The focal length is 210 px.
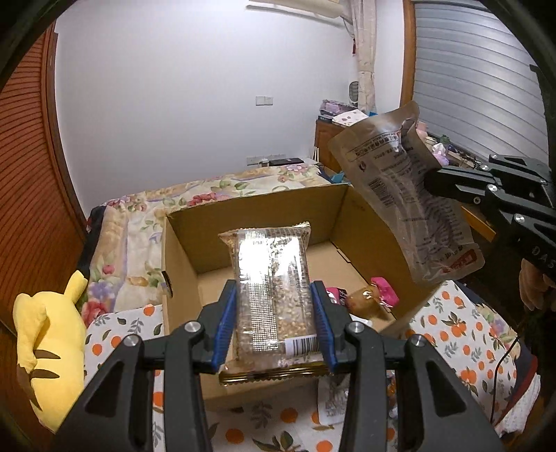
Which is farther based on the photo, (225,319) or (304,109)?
(304,109)

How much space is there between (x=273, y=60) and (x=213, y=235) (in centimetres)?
194.7

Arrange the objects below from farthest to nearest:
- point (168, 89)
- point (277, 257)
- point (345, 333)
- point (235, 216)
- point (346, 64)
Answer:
point (346, 64) > point (168, 89) > point (235, 216) > point (277, 257) > point (345, 333)

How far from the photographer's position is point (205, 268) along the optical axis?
337mm

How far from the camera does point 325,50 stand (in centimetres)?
154.6

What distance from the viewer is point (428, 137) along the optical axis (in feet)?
3.88

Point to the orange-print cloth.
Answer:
(462, 323)

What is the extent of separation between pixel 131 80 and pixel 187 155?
90.6 centimetres

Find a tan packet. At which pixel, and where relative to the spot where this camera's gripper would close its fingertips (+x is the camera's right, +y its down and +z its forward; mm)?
[363,299], offset (124, 62, 145)

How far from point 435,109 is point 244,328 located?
199.9 cm

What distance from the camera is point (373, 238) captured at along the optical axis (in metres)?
0.32

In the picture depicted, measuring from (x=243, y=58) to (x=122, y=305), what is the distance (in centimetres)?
194.1

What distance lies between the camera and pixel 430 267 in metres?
0.15

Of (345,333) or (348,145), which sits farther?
(348,145)

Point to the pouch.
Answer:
(400, 194)

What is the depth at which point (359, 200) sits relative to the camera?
335mm

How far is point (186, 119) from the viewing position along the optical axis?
153.6 cm

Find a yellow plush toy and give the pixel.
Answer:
(52, 340)

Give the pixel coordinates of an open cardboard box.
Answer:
[181, 264]

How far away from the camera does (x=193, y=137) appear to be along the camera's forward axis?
1659 mm

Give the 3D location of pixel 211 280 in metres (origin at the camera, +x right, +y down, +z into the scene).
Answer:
(-0.105, 0.080, 0.331)

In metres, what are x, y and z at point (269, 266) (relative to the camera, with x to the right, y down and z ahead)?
(-0.004, 0.020, 0.119)
